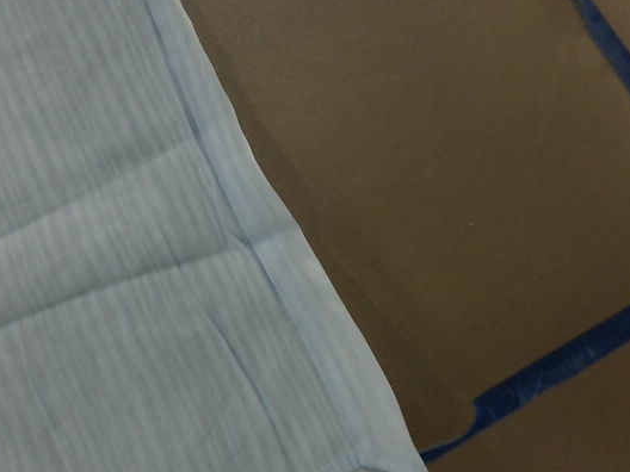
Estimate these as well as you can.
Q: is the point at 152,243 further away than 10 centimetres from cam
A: yes
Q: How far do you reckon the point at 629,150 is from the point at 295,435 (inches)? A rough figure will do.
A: Looks like 6 inches.
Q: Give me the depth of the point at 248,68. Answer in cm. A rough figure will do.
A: 21 centimetres, roughly.
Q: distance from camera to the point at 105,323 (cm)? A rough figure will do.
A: Close to 19 centimetres.
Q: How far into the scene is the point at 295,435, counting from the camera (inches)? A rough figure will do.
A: It's 7 inches away.
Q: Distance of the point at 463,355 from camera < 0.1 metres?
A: no
